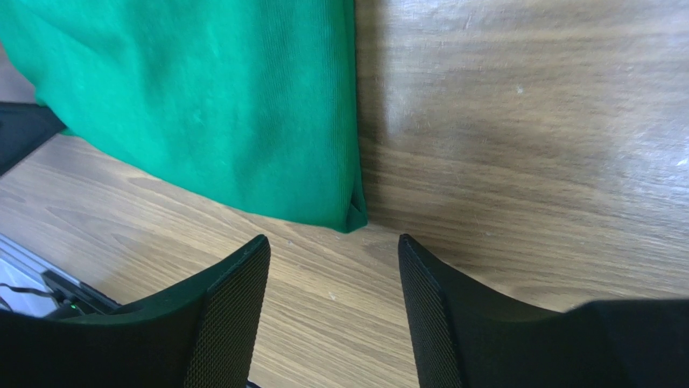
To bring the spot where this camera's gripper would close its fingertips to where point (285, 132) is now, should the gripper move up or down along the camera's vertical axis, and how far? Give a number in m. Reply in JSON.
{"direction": "up", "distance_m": 0.044}

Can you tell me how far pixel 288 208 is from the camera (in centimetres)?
15.3

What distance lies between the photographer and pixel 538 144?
0.364 ft

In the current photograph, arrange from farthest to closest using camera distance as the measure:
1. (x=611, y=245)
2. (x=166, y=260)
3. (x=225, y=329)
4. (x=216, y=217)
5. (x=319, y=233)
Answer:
(x=166, y=260), (x=216, y=217), (x=319, y=233), (x=611, y=245), (x=225, y=329)

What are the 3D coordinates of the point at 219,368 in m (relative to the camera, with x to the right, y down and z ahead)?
(-0.032, 0.044, 0.089)

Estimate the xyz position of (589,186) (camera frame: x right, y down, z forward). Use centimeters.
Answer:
(7.7, -0.3, 10.9)

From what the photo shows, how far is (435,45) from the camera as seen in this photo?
11.3 cm

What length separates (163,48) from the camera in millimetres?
139

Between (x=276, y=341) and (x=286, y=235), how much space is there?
10.4 cm

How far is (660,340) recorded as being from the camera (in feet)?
0.102

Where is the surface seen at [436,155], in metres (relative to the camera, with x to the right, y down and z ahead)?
(0.034, -0.015, 0.129)

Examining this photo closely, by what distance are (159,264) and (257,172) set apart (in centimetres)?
19.5

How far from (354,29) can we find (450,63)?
0.116ft

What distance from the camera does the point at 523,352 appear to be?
0.159 ft

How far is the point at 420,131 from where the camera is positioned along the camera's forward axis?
12.8 centimetres

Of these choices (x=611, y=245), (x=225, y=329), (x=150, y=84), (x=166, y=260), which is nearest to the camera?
(x=225, y=329)

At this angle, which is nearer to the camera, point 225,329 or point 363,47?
point 225,329

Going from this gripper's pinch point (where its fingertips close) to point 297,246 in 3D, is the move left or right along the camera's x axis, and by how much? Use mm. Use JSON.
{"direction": "left", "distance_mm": 21}

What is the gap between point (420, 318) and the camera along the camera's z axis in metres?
0.102

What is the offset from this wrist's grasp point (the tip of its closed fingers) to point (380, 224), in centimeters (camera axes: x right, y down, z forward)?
(2.1, -0.8, 0.7)

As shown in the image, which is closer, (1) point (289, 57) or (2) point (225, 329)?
(2) point (225, 329)

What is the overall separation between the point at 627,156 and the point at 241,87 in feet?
0.416

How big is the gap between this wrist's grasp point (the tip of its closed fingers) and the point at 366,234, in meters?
0.021

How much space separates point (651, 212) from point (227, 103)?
0.147 metres

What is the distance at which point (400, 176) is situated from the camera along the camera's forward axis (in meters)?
0.141

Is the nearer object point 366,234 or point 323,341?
point 366,234

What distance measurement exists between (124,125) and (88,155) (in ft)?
0.419
